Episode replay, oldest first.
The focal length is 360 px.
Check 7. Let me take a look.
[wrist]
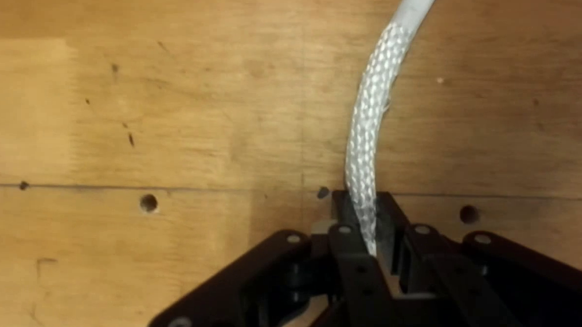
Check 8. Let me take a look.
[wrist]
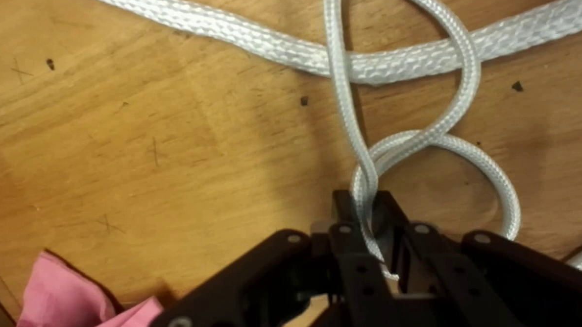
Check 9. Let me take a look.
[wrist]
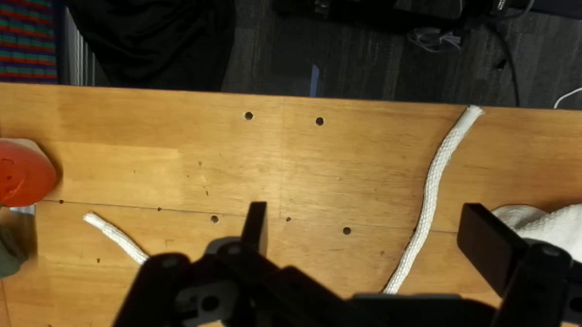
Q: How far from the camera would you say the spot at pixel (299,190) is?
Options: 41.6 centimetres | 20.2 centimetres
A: 41.6 centimetres
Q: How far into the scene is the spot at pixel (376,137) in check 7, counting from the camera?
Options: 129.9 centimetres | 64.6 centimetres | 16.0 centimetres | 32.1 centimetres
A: 16.0 centimetres
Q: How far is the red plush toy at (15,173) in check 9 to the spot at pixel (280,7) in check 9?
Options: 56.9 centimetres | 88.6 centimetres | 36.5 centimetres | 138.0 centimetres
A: 88.6 centimetres
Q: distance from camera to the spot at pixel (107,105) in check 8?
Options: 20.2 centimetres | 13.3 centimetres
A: 20.2 centimetres
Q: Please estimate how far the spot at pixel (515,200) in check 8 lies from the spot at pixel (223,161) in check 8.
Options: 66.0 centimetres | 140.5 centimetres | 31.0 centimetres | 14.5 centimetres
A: 14.5 centimetres
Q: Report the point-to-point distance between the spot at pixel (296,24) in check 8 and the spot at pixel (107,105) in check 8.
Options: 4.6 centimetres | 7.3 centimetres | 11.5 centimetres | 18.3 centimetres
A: 11.5 centimetres
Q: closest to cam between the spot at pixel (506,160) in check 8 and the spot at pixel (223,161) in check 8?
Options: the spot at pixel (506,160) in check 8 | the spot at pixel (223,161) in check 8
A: the spot at pixel (506,160) in check 8
